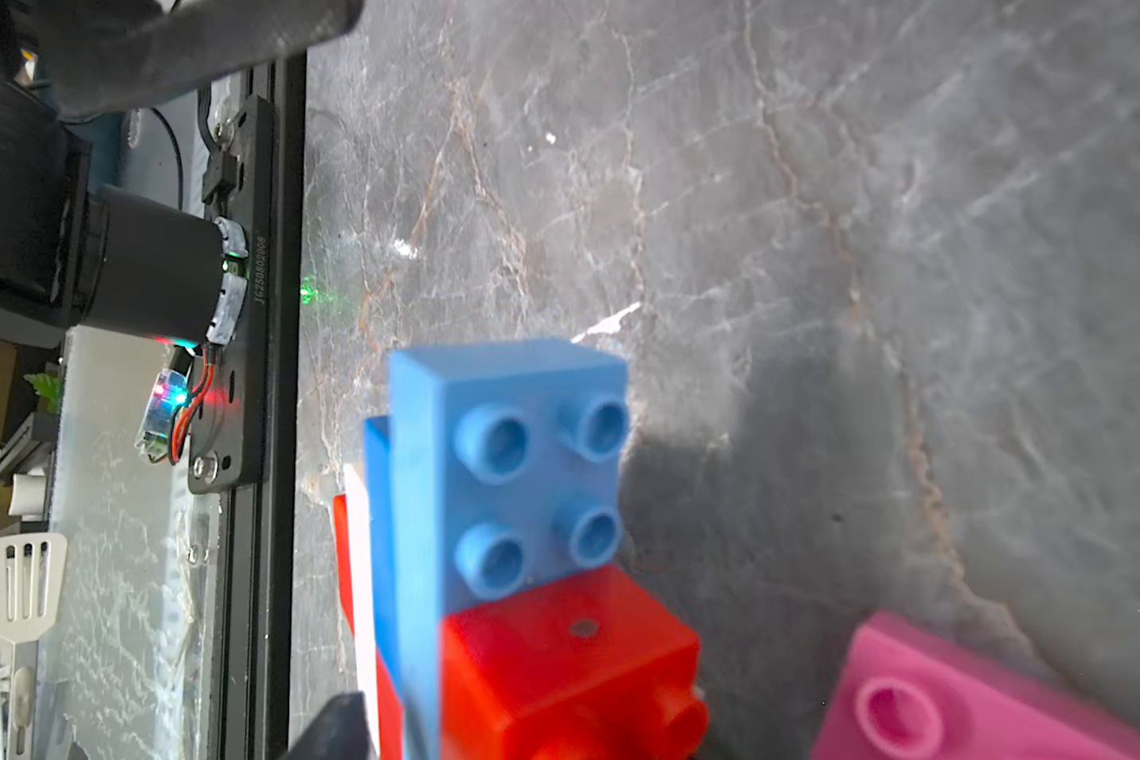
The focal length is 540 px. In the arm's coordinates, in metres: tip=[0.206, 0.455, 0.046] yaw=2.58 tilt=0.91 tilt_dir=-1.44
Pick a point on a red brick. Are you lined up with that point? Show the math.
Red brick: pixel (573, 707)
Where the gripper would land if it went straight down: (511, 719)
Offset right in the picture ≈ 0.027 m
Offset up in the picture ≈ 0.011 m
Picture right, in the arm's axes = (cos(yaw), sin(yaw)) = (cos(2.58), sin(2.58)) = (-0.846, 0.533)
Picture up, in the arm's axes = (-sin(yaw), cos(yaw)) = (-0.533, -0.846)
Move = offset right × picture right + offset up × picture up = 0.027 × (-0.846, 0.533) + 0.011 × (-0.533, -0.846) = (-0.029, 0.005) m
Goal = tip + move = (0.206, 0.455) + (-0.029, 0.005) = (0.177, 0.460) m
Length of the move = √((-0.029)² + 0.005²) = 0.029 m
Lined up (within 0.02 m)? 0.029 ≥ 0.02, so no
